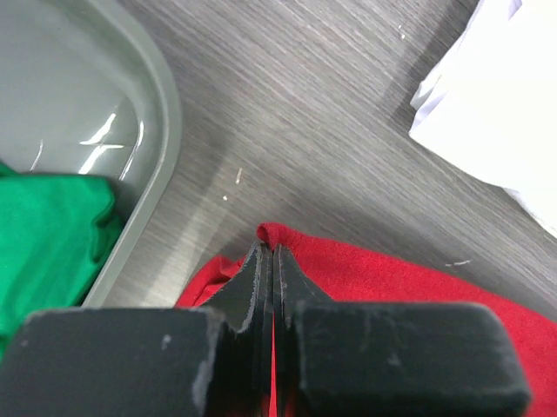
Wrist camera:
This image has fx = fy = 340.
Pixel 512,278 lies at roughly 281 millimetres from the camera.
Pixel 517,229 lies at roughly 272 millimetres from the camera.
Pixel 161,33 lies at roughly 205 millimetres from the camera.
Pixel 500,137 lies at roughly 203 millimetres from the camera.
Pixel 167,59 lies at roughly 208 millimetres from the camera.
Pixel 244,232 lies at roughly 239 millimetres from the camera.
